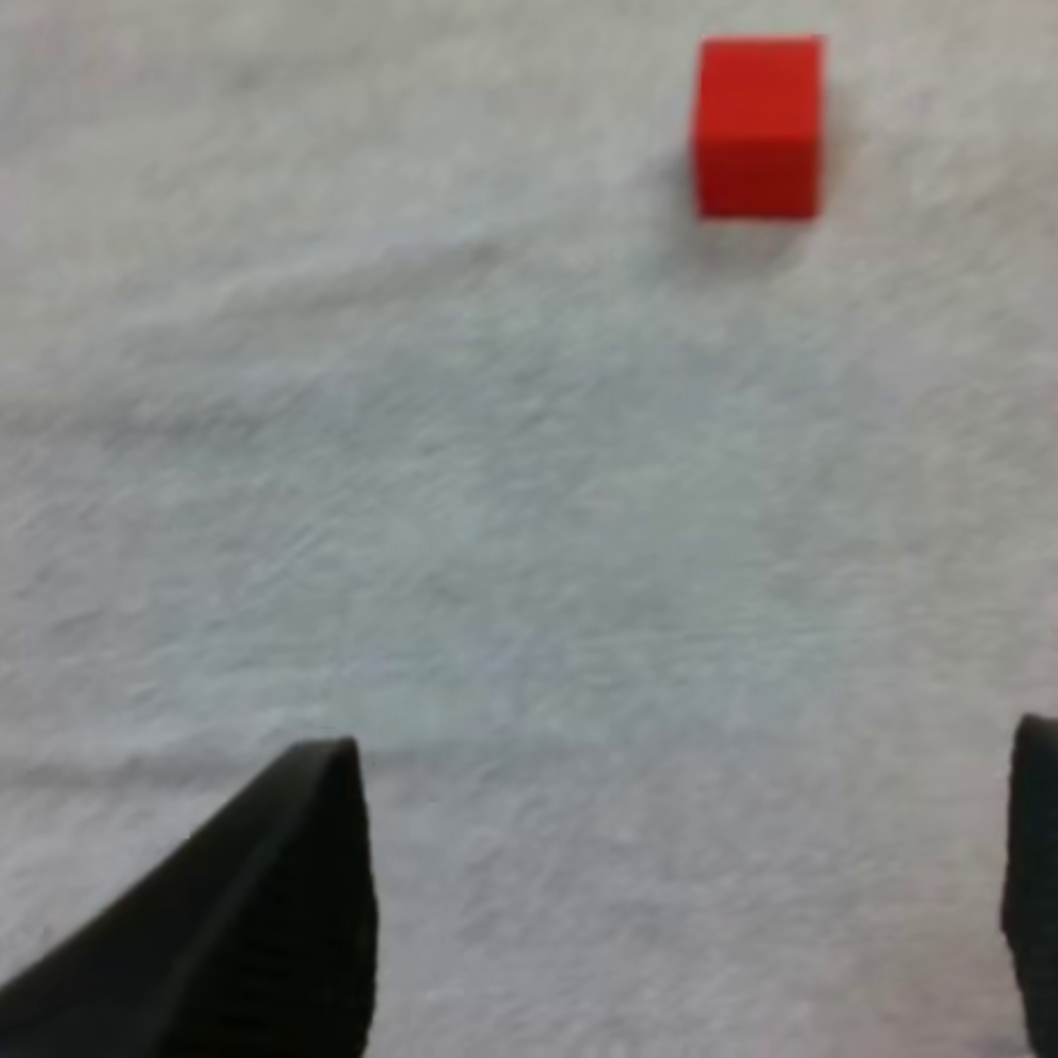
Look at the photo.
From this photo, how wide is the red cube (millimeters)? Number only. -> 38
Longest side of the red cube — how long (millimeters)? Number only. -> 53
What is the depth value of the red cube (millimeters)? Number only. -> 416
